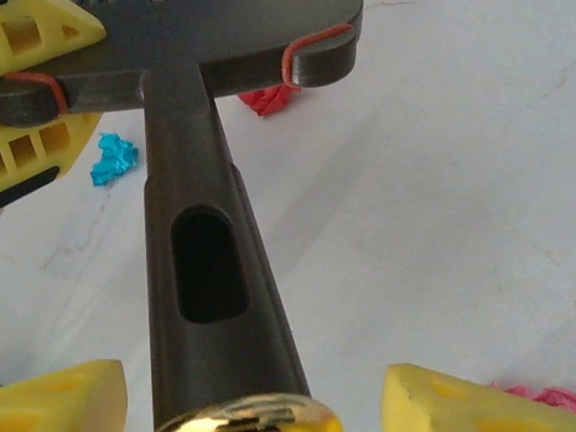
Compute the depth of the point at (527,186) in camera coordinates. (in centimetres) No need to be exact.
About 26 centimetres.

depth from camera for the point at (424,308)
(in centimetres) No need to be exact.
About 27 centimetres.

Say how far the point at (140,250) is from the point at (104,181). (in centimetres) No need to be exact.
About 10 centimetres.

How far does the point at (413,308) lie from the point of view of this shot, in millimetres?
About 269 millimetres.

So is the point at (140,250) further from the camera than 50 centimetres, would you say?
Nope.

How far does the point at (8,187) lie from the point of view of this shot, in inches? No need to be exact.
About 6 inches.

